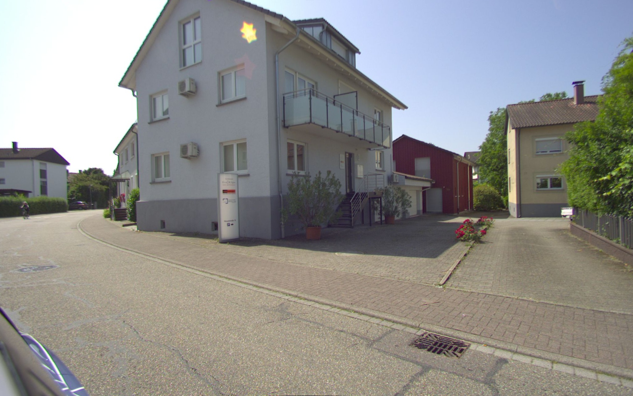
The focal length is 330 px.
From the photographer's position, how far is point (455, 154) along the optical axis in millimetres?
28566

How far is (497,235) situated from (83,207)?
7358 centimetres

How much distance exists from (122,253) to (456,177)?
2747cm

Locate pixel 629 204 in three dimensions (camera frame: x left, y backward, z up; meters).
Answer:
(-6.98, -7.23, -0.15)

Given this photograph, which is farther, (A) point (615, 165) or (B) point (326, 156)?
(B) point (326, 156)

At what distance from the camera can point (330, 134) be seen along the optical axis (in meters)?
13.9

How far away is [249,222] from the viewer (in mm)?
11899

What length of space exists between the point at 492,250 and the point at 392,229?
20.0 ft

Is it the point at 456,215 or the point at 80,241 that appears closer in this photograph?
the point at 80,241

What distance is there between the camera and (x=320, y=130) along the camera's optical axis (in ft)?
42.1

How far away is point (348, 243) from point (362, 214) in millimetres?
7119

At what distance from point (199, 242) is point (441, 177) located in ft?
77.8

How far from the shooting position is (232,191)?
11351 mm

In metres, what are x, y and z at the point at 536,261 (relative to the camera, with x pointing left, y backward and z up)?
(-5.08, -7.43, -1.42)

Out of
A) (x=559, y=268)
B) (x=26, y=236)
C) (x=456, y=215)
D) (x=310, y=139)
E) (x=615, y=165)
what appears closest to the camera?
(x=559, y=268)

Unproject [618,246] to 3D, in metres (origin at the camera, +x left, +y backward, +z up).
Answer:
(-7.00, -7.49, -1.09)

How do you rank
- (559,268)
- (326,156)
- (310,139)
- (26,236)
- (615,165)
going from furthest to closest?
(26,236)
(326,156)
(310,139)
(615,165)
(559,268)

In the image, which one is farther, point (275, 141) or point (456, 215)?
point (456, 215)

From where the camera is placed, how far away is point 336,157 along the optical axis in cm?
1570

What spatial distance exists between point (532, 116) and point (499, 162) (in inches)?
473

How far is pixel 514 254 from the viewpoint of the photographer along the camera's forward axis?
8.39 metres

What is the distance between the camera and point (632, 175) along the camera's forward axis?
628cm

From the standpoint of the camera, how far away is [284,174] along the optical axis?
1221cm
